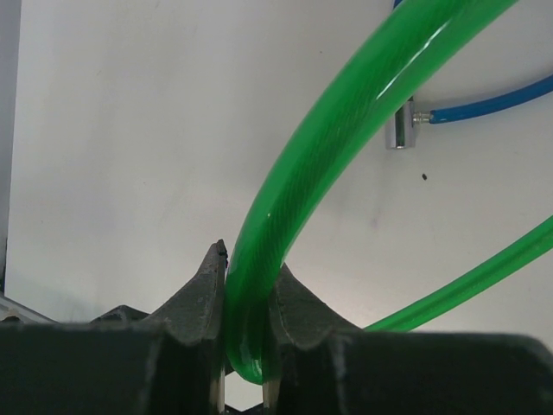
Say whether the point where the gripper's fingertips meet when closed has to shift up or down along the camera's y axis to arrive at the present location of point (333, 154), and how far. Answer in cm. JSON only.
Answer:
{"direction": "up", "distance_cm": 2.9}

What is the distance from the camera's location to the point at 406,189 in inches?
13.93

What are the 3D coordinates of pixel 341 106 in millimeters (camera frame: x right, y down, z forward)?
(13, -21, 78)

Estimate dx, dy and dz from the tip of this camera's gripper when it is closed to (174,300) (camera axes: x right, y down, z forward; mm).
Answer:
(-12, 5, -61)

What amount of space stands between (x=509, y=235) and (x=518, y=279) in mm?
39

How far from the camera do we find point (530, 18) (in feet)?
1.019

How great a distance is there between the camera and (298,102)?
0.380 meters

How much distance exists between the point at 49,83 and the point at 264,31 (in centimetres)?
32.1

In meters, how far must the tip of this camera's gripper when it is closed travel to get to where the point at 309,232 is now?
0.244

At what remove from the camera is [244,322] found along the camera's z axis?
0.104 meters

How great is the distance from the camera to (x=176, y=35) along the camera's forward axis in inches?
16.52

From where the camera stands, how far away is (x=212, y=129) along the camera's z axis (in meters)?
0.415

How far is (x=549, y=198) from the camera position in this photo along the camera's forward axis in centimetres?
31.8

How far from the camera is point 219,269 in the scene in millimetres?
110

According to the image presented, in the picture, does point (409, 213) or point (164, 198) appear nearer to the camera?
point (409, 213)

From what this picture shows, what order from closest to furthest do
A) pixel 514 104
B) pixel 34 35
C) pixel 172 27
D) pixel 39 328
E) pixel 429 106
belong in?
pixel 39 328
pixel 514 104
pixel 429 106
pixel 172 27
pixel 34 35

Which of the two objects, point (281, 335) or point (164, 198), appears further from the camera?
point (164, 198)

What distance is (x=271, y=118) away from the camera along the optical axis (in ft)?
1.282

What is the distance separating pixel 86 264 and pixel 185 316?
0.493 m

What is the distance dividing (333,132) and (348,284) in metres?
0.320

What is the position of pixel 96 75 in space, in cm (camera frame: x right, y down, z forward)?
(-23.3, -17.0, 46.4)

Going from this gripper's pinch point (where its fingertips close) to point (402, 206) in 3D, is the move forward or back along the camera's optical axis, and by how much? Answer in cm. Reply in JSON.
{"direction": "forward", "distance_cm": 20.7}

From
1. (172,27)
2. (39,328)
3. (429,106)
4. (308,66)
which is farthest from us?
(172,27)

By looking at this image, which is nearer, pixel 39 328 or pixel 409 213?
pixel 39 328

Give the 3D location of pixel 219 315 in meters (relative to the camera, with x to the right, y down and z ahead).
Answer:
(-0.013, 0.024, 0.084)

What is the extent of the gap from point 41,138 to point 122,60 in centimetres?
17.7

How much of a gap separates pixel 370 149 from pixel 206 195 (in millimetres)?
186
